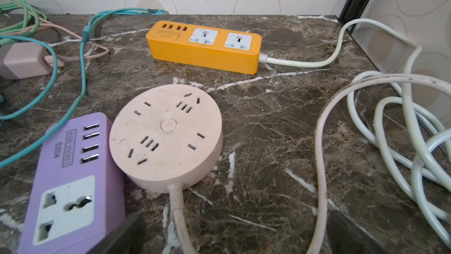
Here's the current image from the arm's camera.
Prompt: Would the round pink socket have a smaller row number than the purple power strip seen at 70,195 in an image array where row 0 is the top?
Response: yes

Prompt: If a tracker's offset is estimated x minus true x (rightward positive), and it put the estimate on the round pink socket when the truth was the purple power strip seen at 70,195, is the offset positive or negative?
Response: positive

Prompt: Is the sign of range_to(the round pink socket) minus range_to(the orange power strip seen at 204,45) negative or positive?
Response: negative

Prompt: Would the round pink socket have a bigger row number than the purple power strip seen at 70,195 in an image array where row 0 is the top?
Response: no

Prompt: With the camera looking straight north, which compass direction, west or east, leads from the round pink socket toward the purple power strip seen at 70,195?
Response: west

Prompt: Sorting objects by depth in ascending order, with depth measured from the camera, which comes last, the purple power strip seen at 70,195 or the orange power strip seen at 204,45?
Response: the orange power strip

